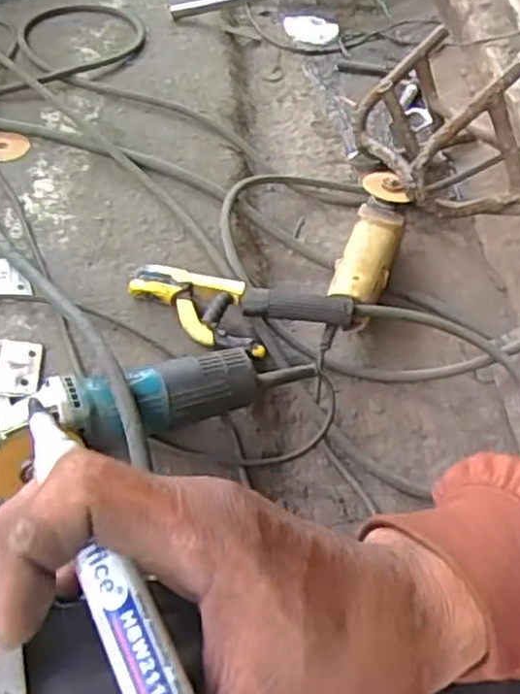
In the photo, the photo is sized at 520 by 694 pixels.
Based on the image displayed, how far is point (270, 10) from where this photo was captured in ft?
4.951

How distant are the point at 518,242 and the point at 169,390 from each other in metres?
0.603

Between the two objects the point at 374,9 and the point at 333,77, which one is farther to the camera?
the point at 374,9

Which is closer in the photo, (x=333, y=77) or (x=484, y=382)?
(x=484, y=382)

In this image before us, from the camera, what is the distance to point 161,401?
2.169 ft

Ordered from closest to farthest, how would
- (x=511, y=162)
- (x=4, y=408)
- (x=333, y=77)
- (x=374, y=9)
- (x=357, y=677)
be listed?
(x=357, y=677) → (x=4, y=408) → (x=511, y=162) → (x=333, y=77) → (x=374, y=9)

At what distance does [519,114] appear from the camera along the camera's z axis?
1116 mm

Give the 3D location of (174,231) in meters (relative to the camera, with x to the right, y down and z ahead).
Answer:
(-0.109, -0.147, 0.901)

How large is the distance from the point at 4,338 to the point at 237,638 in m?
0.607

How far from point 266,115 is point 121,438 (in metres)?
0.780

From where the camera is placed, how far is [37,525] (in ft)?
0.598

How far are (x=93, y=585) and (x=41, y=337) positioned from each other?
59.1cm

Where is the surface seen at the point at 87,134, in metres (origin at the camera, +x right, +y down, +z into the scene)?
(-0.248, -0.307, 1.007)

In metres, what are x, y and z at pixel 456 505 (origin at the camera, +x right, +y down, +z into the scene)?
(0.072, 0.057, 0.276)

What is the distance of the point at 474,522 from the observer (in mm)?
259

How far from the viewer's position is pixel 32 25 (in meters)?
1.209

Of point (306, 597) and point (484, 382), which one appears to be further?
point (484, 382)

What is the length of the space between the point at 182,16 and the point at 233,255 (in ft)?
2.300

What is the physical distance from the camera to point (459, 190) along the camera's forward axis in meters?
1.146

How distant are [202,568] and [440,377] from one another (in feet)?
2.264

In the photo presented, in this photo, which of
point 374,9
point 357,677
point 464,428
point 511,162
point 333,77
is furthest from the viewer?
point 374,9

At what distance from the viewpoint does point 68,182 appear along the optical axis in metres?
0.937

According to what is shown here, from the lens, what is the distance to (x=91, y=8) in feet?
4.248
